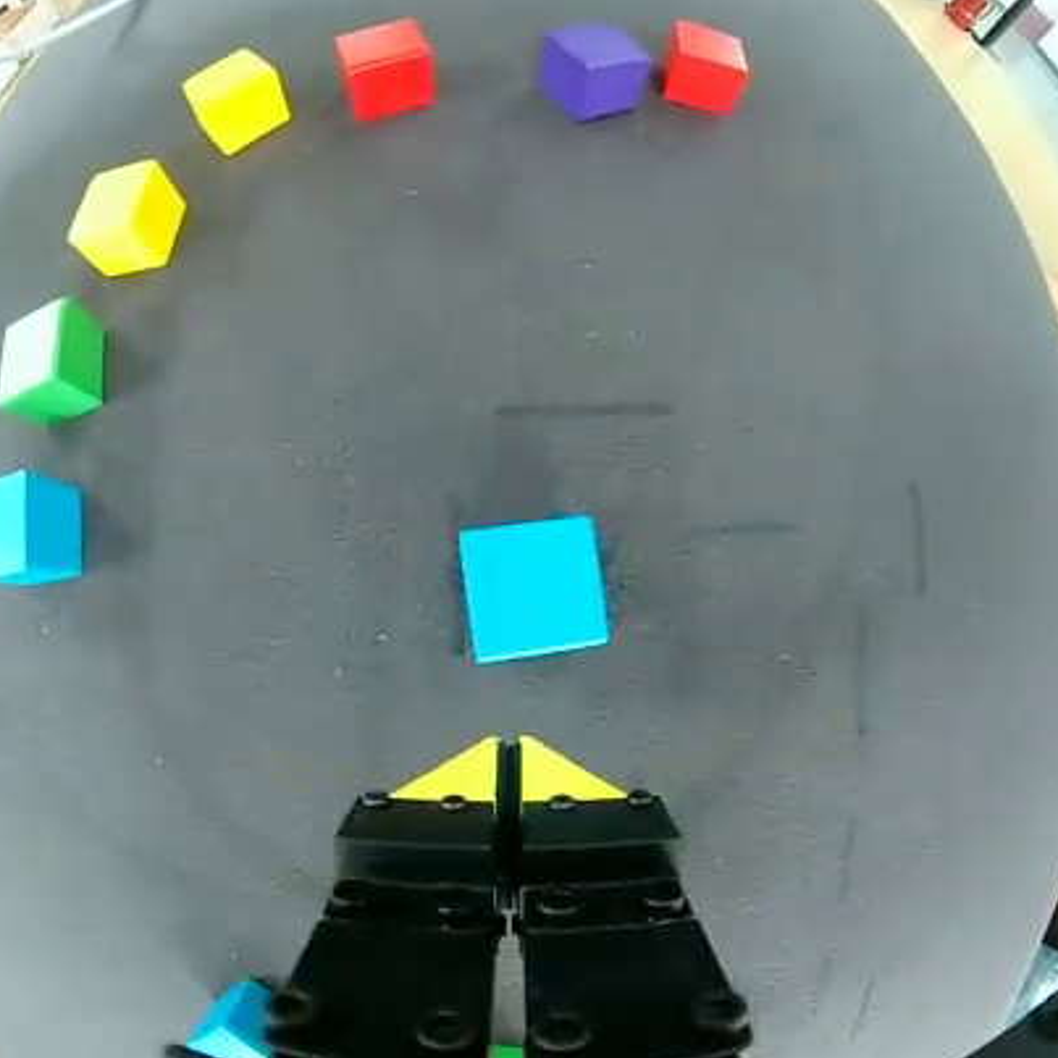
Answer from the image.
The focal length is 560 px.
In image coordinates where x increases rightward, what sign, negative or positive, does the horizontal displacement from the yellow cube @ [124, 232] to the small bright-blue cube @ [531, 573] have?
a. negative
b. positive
b.
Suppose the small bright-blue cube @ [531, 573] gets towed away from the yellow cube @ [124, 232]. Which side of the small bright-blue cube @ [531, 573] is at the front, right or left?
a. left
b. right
b.
